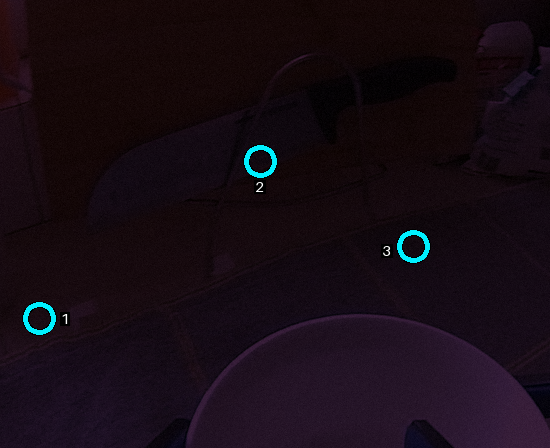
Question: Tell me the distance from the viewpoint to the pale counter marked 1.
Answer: around 33.5 cm

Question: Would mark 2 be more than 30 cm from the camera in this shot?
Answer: yes

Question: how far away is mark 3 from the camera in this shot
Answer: around 42.2 cm

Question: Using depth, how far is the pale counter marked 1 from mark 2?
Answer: around 18.8 cm

